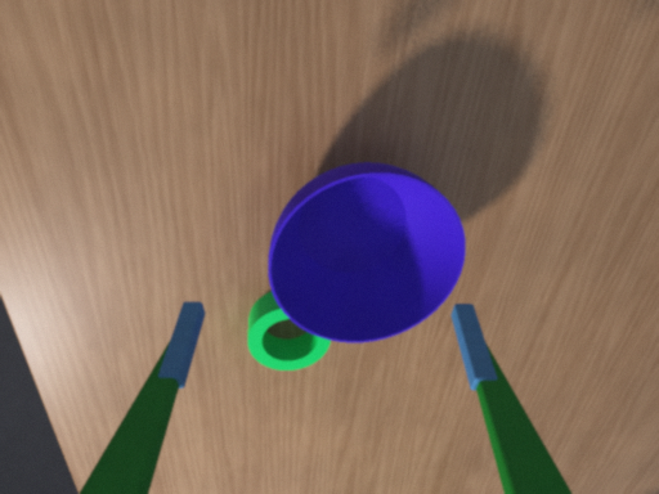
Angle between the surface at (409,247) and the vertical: 38 deg
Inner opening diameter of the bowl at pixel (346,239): 3 inches
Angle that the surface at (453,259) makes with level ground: 86 deg
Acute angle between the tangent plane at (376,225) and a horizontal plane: 0 deg
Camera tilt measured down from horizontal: 59 deg
